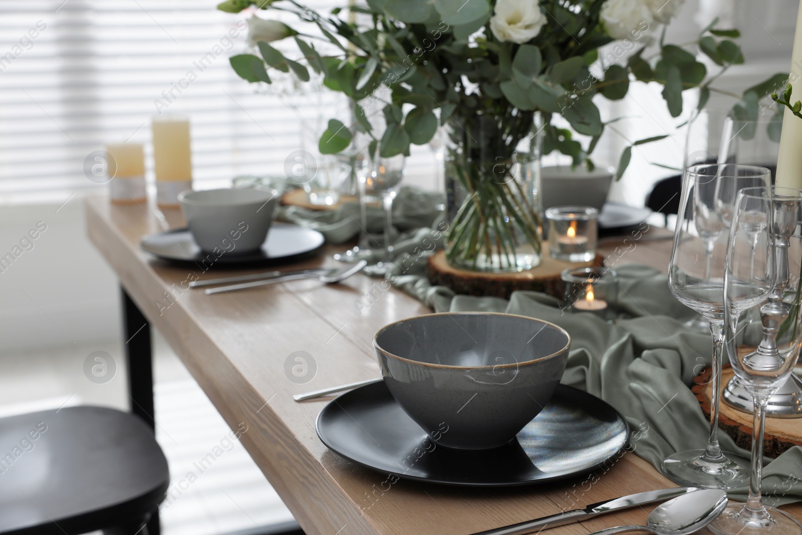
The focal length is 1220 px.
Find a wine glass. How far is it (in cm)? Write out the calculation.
Location: (707, 298)
Edges: (704, 486), (712, 164)
Apparent span = √((712 − 704)² + (486 − 164)²) = 322 px
True span ≈ 25.3 cm
Depth = focal length × true span / apparent span = 1220 × 25.3 / 322 = 95.9 cm
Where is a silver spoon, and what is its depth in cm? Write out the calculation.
Location: (294, 278)
Edges: (204, 292), (367, 263)
Apparent span = √((367 − 204)² + (292 − 263)²) = 166 px
True span ≈ 20.4 cm
Depth = focal length × true span / apparent span = 1220 × 20.4 / 166 = 149.9 cm
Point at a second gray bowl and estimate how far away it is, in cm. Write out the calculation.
Location: (472, 373)
Edges: (383, 373), (561, 373)
Apparent span = 561 − 383 = 178 px
True span ≈ 13.7 cm
Depth = focal length × true span / apparent span = 1220 × 13.7 / 178 = 93.9 cm
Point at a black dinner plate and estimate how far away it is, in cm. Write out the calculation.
Location: (507, 465)
Edges: (319, 435), (625, 442)
Apparent span = √((625 − 319)² + (442 − 435)²) = 306 px
True span ≈ 24.0 cm
Depth = focal length × true span / apparent span = 1220 × 24.0 / 306 = 95.7 cm
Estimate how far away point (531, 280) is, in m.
1.392
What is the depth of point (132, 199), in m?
2.068
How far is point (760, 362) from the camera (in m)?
0.860
